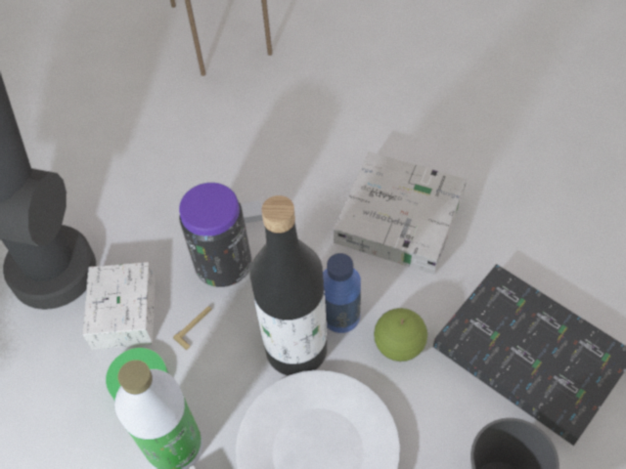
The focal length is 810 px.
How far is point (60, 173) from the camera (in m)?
1.154
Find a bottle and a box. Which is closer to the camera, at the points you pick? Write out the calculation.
Bottle: at (289, 293), depth: about 80.9 cm
Box: at (119, 306), depth: about 98.6 cm
Comparison: 80.9 < 98.6
Closer: bottle
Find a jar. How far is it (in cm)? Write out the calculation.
Location: (215, 234)
Edges: (187, 243), (245, 225)
Apparent span = sqrt((245 - 187)^2 + (243 - 225)^2) = 61 px
Actual span: about 7.2 cm
Distance = focal length * actual span / apparent span = 810 * 7.2 / 61 = 95.6 cm
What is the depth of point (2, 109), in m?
0.820
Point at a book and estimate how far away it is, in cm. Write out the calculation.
Location: (534, 353)
Edges: (465, 301), (605, 399)
Apparent span = sqrt((605 - 465)^2 + (399 - 301)^2) = 171 px
Actual span: about 19.3 cm
Distance = focal length * actual span / apparent span = 810 * 19.3 / 171 = 91.4 cm
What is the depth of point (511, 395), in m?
0.932
